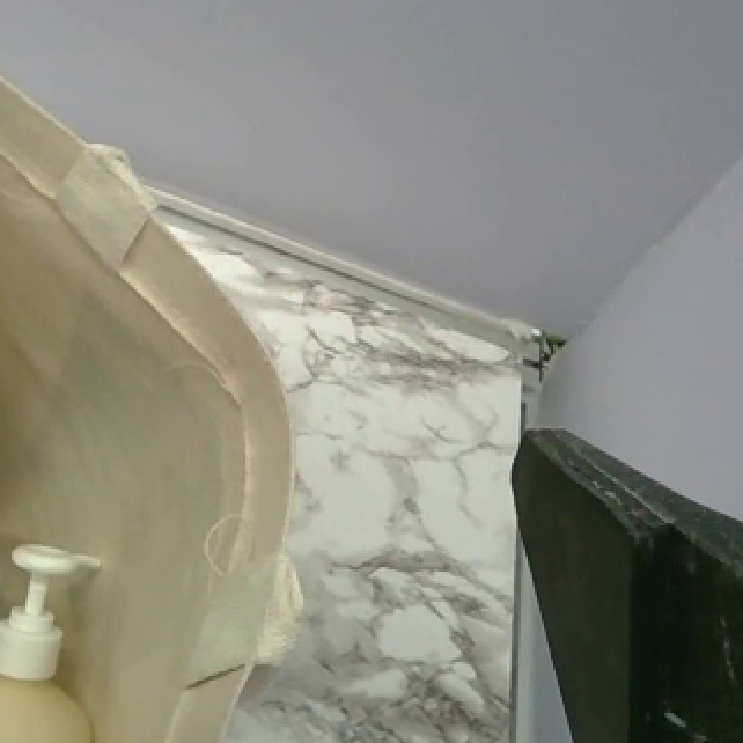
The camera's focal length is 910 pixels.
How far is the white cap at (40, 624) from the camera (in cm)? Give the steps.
True size ~ 5.8 cm
Opposite edges: (28, 679), (57, 550)
Size in pixels = sqrt((57 - 28)**2 + (679 - 550)**2) = 132 px
Distance from the camera = focal length * true size / size in pixels = 910 * 5.8 / 132 = 40.0 cm
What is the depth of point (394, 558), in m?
0.633
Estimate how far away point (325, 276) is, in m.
0.766
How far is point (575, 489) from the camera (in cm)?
12.1
